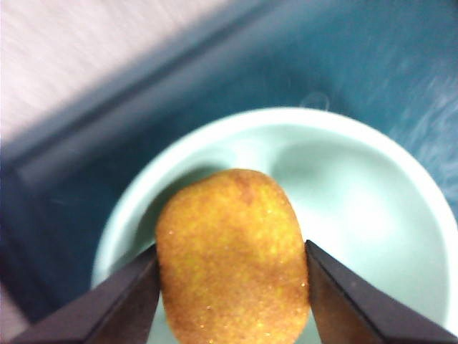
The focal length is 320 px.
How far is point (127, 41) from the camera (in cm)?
15.9
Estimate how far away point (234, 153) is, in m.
0.129
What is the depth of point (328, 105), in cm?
16.0
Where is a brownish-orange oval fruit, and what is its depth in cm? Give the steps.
Location: (232, 257)
Opposite edges: (160, 269), (305, 250)
Span in pixels = √((305 − 160)² + (269 − 250)²) = 146 px
Actual span ≈ 4.8 cm
Distance = focal length × actual span / span in pixels = 320 × 4.8 / 146 = 10.5 cm
